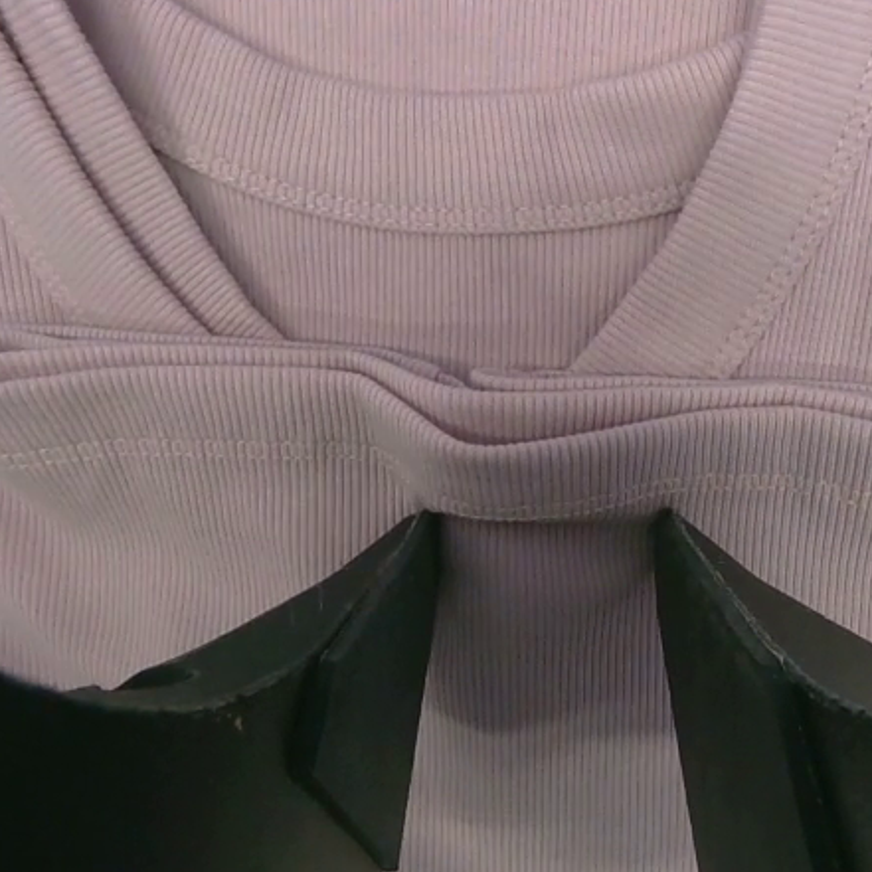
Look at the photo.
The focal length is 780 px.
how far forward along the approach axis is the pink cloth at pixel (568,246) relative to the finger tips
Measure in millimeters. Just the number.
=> 39
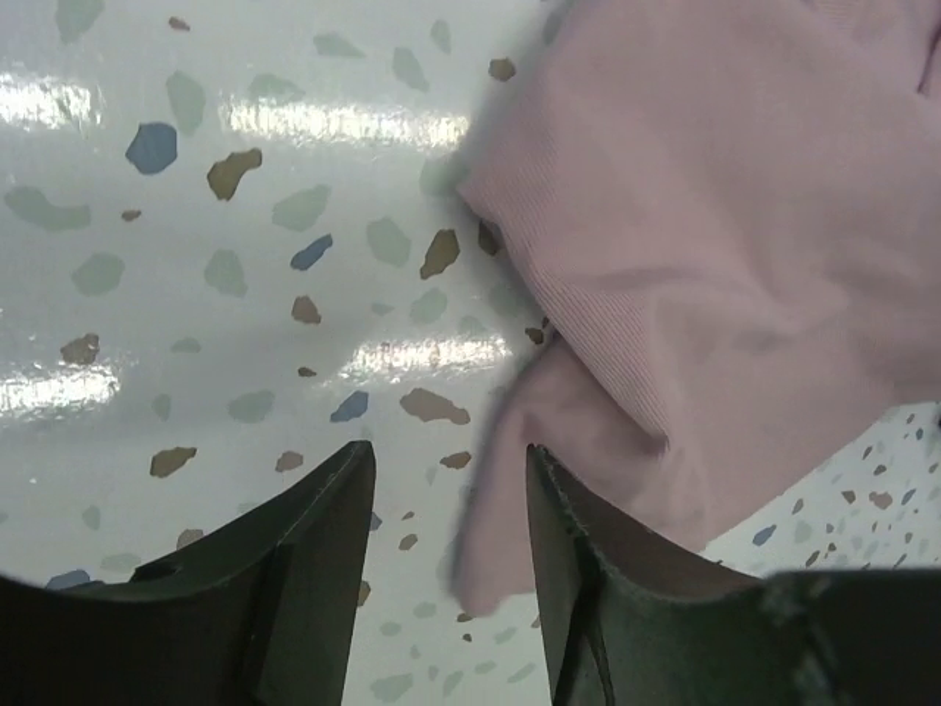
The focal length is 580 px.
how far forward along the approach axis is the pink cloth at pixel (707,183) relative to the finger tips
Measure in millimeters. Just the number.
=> 136
